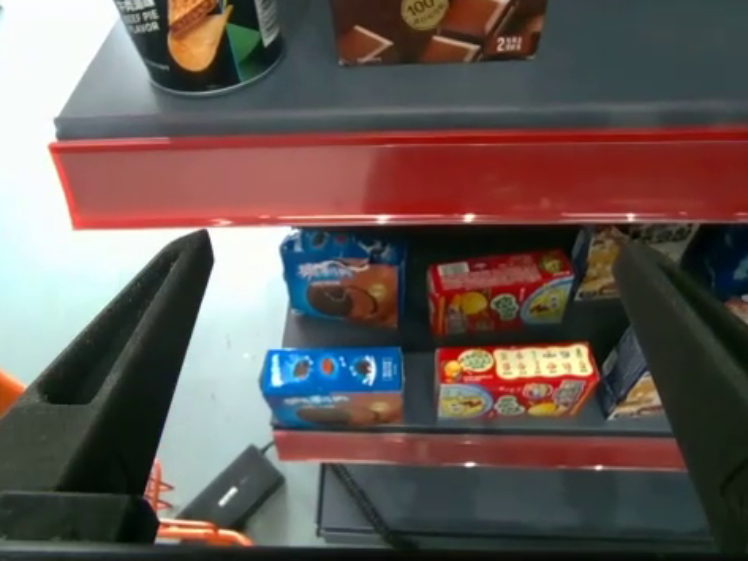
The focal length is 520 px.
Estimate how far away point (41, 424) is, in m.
0.076
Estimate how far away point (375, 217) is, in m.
0.231
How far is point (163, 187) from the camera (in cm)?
22.9
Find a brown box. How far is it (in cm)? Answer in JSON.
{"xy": [394, 26], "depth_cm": 21.6}
